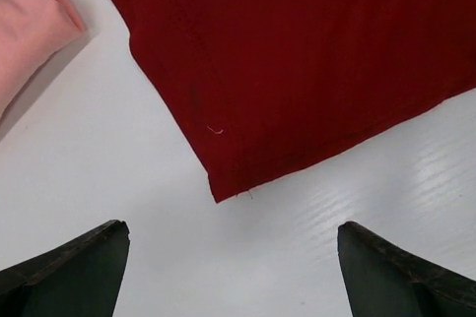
How far left or right should I steer the arm to line up with the pink cloth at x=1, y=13 in inches? Roughly is fine. Leave out the unit. Count right as positive.
Answer: -5
Is the pink cloth beyond where the jaws end up after a 2 in advance along their pointing direction?
Answer: Yes
